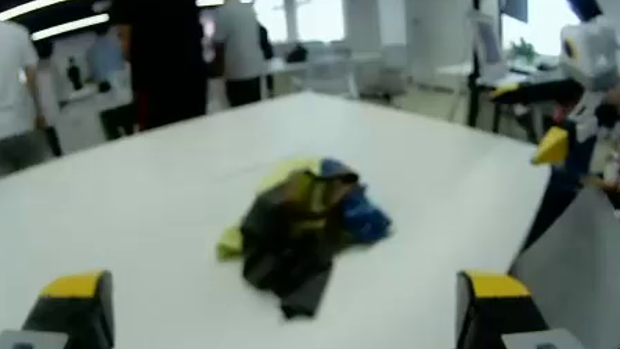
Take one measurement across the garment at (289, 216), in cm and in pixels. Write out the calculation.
True size ~ 13.9 cm
Opposite edges: (261, 190), (333, 258)
Size in pixels = sqrt((333 - 261)**2 + (258 - 190)**2) = 99 px
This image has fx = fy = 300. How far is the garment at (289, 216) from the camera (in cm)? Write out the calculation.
Distance from the camera = focal length * true size / size in pixels = 300 * 13.9 / 99 = 42.1 cm
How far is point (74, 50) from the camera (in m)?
4.328
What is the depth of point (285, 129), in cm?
96.1
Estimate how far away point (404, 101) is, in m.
3.934
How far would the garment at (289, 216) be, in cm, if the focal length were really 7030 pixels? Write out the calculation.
Distance from the camera = focal length * true size / size in pixels = 7030 * 13.9 / 99 = 987.0 cm
